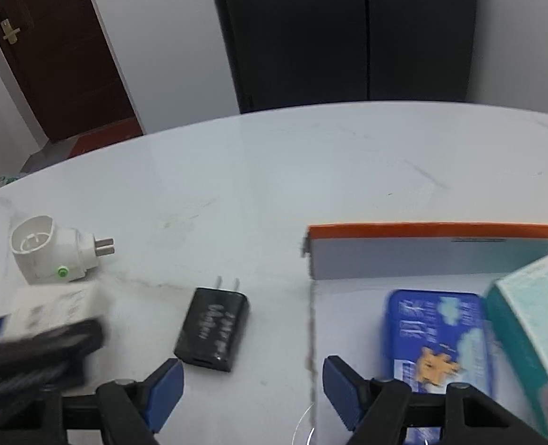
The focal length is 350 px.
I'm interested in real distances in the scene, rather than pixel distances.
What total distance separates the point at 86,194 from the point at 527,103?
1.186 m

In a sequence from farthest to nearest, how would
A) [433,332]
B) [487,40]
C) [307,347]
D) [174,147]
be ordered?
[487,40] → [174,147] → [307,347] → [433,332]

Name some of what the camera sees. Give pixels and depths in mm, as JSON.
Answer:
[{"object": "blue case", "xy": [437, 340], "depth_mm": 155}, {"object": "orange-rimmed box", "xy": [453, 231], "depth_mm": 192}, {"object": "black charger", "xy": [213, 328], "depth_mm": 191}]

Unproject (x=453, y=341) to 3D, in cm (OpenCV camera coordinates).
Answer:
(9.1, 5.6, 15.3)

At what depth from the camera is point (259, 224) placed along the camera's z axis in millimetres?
274

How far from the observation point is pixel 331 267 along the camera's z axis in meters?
0.216

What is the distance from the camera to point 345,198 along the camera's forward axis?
0.285 metres

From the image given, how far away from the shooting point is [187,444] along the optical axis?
162 millimetres

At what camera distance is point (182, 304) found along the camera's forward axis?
0.230 meters

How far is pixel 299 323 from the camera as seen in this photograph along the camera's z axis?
0.691 ft

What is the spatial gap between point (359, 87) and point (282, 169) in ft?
3.183

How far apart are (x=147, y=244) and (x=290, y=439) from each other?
0.618 ft

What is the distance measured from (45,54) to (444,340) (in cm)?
229.0

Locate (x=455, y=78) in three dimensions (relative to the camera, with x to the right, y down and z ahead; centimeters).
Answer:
(65.9, -55.4, 109.6)

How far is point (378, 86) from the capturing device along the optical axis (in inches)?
44.75

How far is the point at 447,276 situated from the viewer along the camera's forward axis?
21.4cm

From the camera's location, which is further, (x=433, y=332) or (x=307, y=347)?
(x=307, y=347)

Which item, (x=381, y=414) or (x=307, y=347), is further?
(x=307, y=347)
